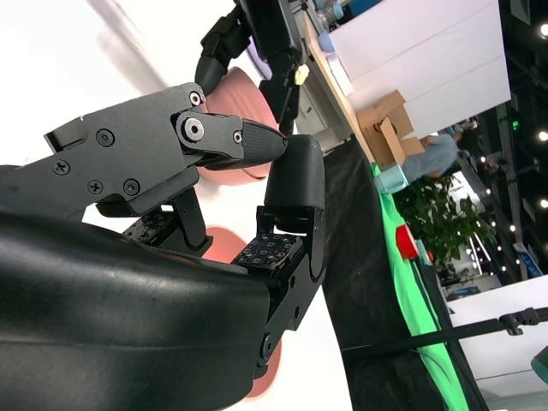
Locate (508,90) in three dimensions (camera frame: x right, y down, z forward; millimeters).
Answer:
(1559, -791, 2246)

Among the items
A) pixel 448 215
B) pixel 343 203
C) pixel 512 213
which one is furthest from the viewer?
pixel 512 213

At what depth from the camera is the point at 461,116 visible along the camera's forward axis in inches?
92.83

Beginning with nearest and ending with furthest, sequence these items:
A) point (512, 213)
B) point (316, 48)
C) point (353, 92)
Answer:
1. point (316, 48)
2. point (353, 92)
3. point (512, 213)

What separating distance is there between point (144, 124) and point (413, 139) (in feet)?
7.87

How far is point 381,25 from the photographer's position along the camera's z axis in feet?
6.40

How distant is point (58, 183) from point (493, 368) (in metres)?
2.80

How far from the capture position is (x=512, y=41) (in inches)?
135.66

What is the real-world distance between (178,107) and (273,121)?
26.4 cm

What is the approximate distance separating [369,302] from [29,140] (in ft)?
2.79

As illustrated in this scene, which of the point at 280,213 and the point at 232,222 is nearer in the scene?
the point at 280,213

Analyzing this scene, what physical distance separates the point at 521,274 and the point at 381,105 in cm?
321.6

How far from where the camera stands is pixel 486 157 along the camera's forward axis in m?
3.92

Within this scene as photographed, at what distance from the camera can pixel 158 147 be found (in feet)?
0.27

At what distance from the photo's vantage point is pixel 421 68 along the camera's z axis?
6.963 feet

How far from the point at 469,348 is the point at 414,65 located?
1.92 meters

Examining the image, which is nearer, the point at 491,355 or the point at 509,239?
the point at 491,355

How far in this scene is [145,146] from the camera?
7.9 centimetres

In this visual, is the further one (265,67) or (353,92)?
(353,92)

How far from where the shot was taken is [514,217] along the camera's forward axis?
13.488ft

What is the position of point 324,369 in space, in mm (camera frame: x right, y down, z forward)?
(68, 226, 469)

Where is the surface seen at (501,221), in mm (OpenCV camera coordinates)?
(2779, 168, 4131)

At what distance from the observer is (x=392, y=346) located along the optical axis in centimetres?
79.4
